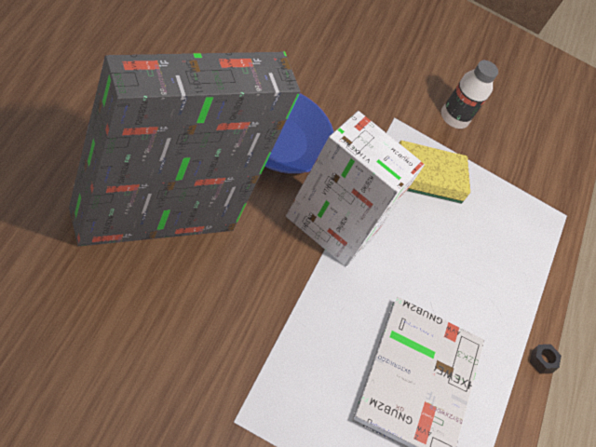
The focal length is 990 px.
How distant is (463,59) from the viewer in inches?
59.38

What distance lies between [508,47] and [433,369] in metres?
0.622

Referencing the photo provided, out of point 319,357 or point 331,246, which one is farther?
point 331,246

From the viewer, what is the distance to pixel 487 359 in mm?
1208

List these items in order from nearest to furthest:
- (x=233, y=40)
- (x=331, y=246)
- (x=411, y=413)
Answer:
1. (x=411, y=413)
2. (x=331, y=246)
3. (x=233, y=40)

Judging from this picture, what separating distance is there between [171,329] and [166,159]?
0.642ft

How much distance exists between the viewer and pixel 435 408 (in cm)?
113.0

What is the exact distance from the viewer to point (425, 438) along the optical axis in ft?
3.622

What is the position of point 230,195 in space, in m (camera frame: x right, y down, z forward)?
(-0.076, -0.032, 1.122)

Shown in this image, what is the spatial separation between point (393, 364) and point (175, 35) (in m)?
0.537

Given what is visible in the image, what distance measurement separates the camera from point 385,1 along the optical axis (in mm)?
1525

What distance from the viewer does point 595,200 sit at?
103.33 inches

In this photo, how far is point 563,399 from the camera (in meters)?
2.228

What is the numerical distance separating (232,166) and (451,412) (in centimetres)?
37.5

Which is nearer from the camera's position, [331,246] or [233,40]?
[331,246]

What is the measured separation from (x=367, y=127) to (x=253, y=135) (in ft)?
0.525

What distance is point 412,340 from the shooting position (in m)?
1.172

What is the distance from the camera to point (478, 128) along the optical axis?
56.43 inches

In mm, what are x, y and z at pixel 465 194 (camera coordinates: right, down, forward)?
(222, -39, 1320)

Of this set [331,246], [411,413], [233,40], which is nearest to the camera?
[411,413]

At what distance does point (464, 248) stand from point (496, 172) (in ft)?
0.510

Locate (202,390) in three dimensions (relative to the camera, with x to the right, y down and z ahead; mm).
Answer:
(-102, 179, 1066)
